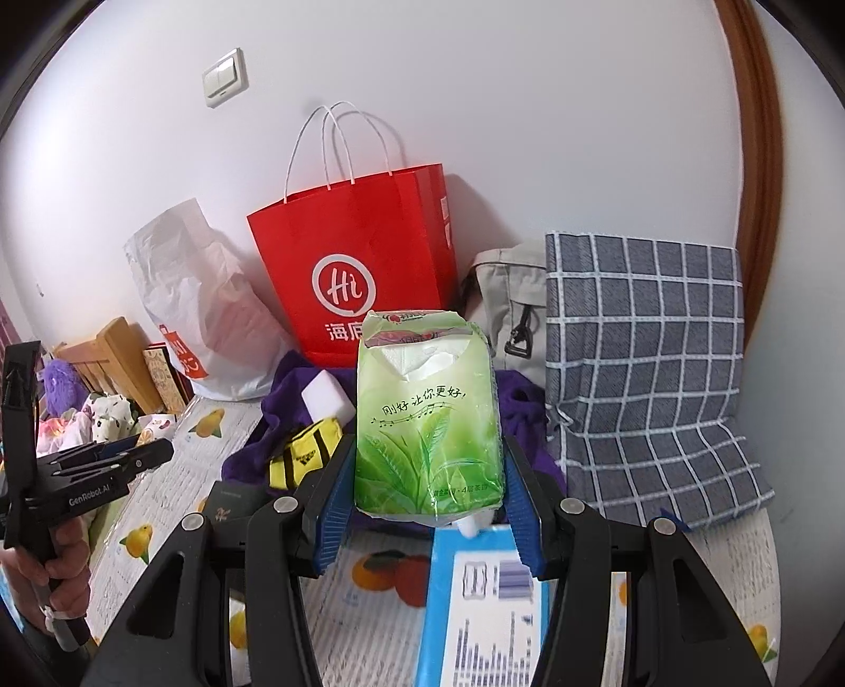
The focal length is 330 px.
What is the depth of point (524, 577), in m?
0.19
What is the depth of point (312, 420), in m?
0.38
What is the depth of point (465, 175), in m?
0.38
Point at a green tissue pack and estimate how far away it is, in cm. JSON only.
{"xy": [428, 417], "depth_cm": 10.6}
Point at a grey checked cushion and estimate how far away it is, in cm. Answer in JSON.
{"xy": [644, 364], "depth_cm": 28.6}
